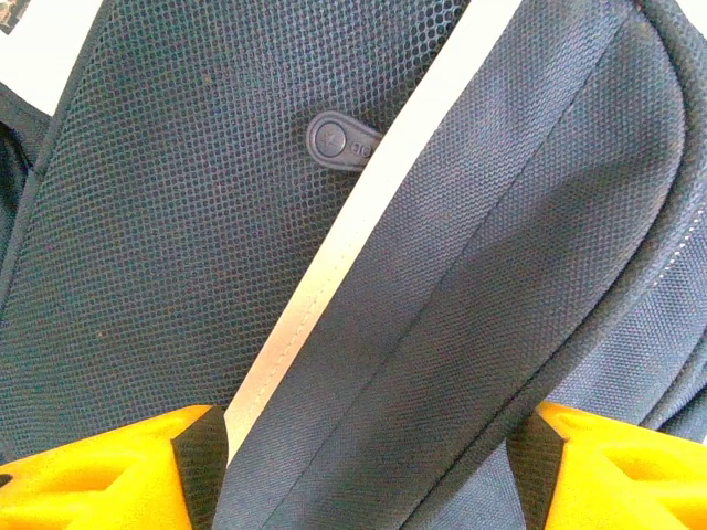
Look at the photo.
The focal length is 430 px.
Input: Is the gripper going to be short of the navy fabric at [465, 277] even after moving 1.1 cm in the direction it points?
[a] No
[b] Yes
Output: [b]
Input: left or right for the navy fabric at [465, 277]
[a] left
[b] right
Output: [b]
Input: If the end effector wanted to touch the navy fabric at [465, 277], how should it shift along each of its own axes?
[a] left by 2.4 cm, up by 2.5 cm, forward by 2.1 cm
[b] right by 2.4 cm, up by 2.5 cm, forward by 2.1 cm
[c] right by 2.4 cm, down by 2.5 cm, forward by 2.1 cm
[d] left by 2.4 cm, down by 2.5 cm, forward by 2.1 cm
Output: [b]
